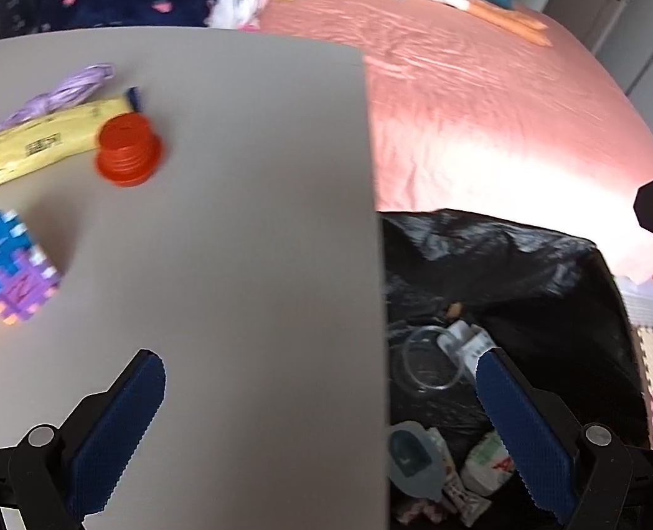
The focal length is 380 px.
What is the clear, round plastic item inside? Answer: The black trash bag
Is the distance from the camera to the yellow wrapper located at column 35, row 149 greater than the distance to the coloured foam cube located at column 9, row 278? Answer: Yes.
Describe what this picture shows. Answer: Two gripper fingers reach over a grey table holding a few small items, with a black-lined trash bin beside it and a shiny pink surface behind.
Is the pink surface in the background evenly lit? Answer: No, part has a bright glare
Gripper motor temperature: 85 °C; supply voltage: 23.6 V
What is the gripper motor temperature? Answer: The gripper motor temperature is 85 °C.
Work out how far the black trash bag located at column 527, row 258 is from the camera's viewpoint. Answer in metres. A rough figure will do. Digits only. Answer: 0.39
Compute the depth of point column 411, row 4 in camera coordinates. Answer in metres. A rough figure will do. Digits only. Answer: 1.15
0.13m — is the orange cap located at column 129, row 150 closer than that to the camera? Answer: No.
